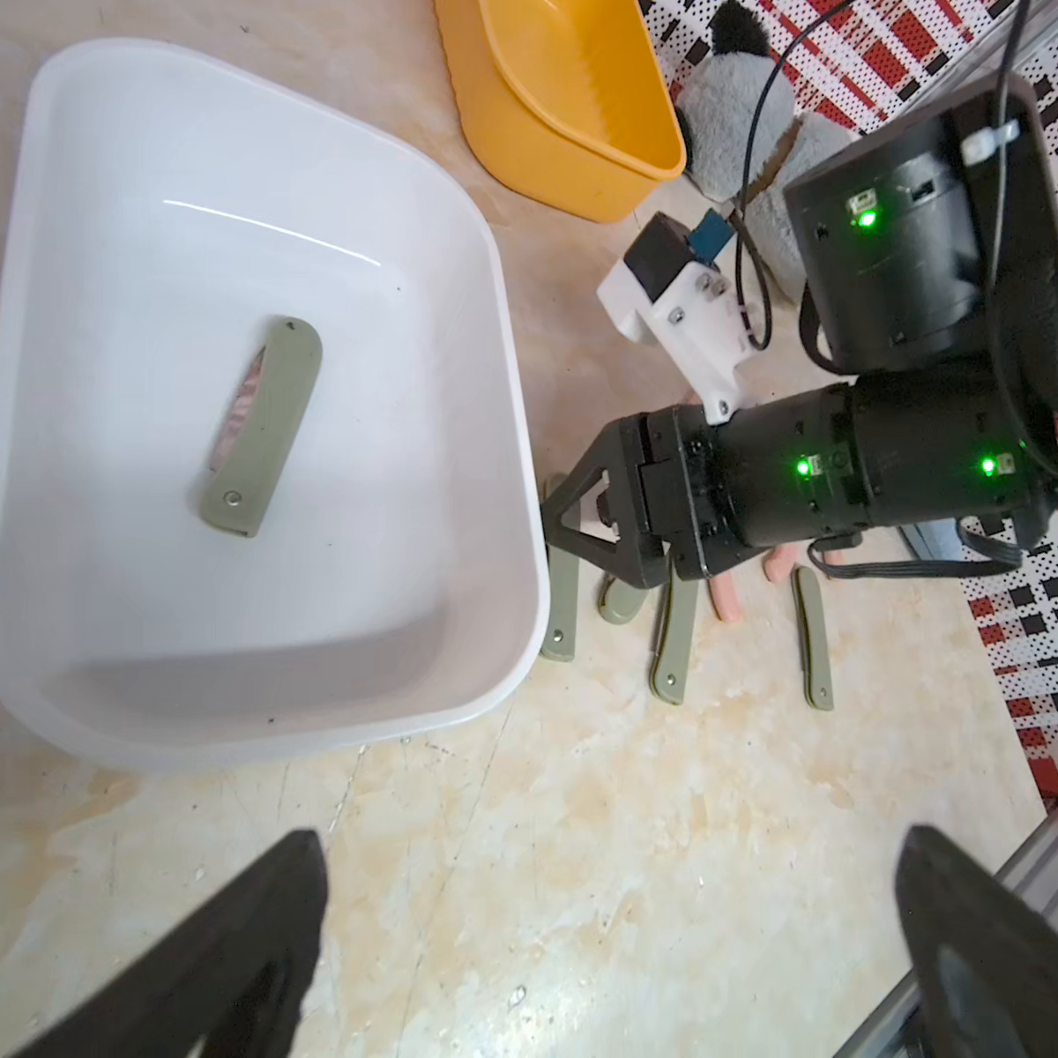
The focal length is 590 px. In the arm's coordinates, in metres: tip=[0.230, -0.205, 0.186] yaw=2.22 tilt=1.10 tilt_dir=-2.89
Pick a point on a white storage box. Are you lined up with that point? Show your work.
White storage box: at (212, 228)
Going straight down, the gripper lands at: (322, 862)
Offset right in the picture ≈ -0.100 m
Offset up in the picture ≈ 0.239 m
Picture right, in the arm's axes = (cos(yaw), sin(yaw)) = (cos(2.22), sin(2.22)) = (-0.605, 0.797)
Picture up, in the arm's axes = (-sin(yaw), cos(yaw)) = (-0.797, -0.605)
Move = offset right · picture right + offset up · picture up = -0.100 · (-0.605, 0.797) + 0.239 · (-0.797, -0.605) = (-0.130, -0.224) m
Goal = tip + move = (0.230, -0.205) + (-0.130, -0.224) = (0.100, -0.429) m
Length of the move = √((-0.130)² + (-0.224)²) = 0.259 m
Lined up (within 0.02 m)? 0.259 ≥ 0.02, so no
